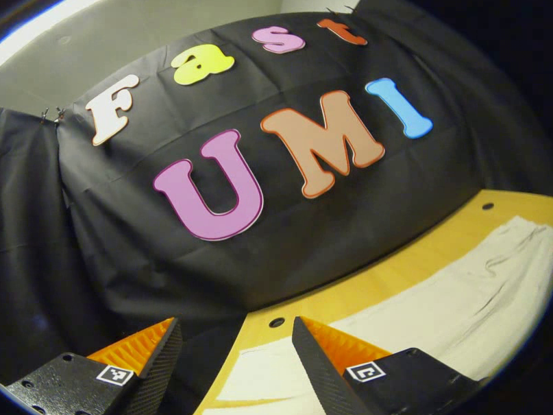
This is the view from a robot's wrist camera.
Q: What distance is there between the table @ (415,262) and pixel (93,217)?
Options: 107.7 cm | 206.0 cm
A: 107.7 cm
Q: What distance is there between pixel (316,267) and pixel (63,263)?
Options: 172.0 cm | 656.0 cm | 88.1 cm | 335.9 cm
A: 88.1 cm
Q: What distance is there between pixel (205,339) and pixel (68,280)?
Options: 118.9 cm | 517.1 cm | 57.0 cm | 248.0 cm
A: 57.0 cm
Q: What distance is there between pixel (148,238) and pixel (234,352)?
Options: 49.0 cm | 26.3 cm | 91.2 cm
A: 49.0 cm
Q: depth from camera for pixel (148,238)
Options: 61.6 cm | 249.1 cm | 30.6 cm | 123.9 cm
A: 61.6 cm
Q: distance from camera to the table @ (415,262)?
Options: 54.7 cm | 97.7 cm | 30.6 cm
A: 54.7 cm
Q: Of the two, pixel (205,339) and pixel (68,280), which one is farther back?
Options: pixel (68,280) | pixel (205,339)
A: pixel (205,339)
